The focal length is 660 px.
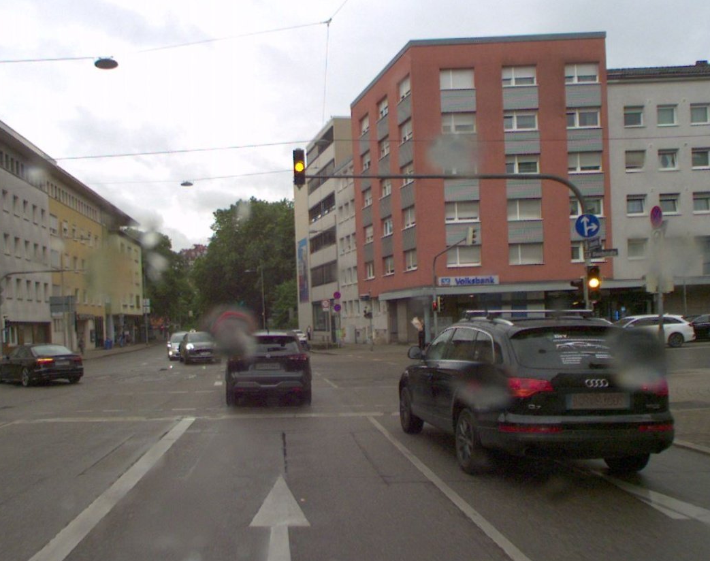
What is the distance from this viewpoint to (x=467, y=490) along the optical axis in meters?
6.47

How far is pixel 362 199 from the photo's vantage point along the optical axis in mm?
52670

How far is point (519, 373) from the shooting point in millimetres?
6470

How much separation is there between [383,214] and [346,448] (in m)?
39.8

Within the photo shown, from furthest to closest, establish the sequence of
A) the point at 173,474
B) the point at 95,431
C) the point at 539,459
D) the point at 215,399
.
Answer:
the point at 215,399 > the point at 95,431 > the point at 173,474 > the point at 539,459

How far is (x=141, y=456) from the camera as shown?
7.97 meters

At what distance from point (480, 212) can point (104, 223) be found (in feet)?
148

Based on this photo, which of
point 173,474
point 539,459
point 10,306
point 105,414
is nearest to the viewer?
point 539,459

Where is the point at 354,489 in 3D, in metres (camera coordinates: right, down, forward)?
(-0.04, 2.05, 6.48)

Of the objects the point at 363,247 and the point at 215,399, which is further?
the point at 363,247

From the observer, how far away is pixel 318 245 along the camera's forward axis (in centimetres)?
6703

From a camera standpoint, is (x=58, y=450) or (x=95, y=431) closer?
(x=58, y=450)

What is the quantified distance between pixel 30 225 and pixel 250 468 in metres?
47.0

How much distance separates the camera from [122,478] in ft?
21.9

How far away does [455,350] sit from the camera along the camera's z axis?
813cm

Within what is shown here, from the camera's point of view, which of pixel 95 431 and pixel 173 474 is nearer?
pixel 173 474

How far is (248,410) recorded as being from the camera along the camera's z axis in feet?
41.7

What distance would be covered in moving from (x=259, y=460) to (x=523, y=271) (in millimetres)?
37312

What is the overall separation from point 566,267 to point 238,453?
126ft

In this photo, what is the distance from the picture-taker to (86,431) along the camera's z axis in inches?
388

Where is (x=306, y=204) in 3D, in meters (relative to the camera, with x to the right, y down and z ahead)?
(-5.69, -7.89, 71.38)

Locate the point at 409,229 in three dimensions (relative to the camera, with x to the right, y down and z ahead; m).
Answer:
(3.16, -3.15, 43.82)

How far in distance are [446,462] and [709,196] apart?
144 feet
